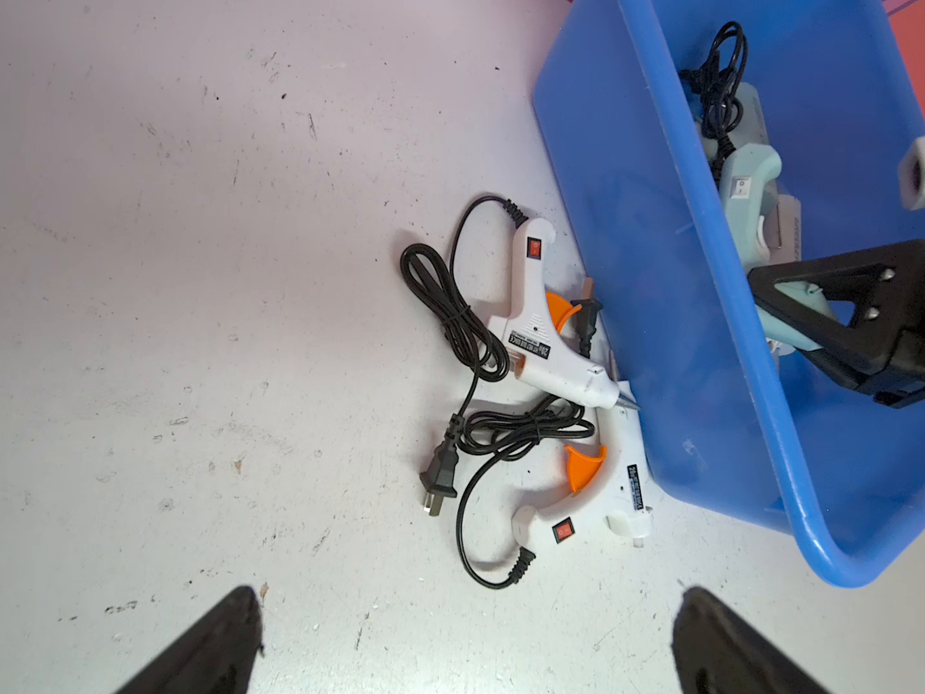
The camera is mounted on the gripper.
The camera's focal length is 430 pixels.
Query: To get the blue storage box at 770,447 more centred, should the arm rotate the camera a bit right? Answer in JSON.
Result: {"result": "yes"}
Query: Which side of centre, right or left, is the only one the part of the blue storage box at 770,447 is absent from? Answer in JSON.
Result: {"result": "left"}
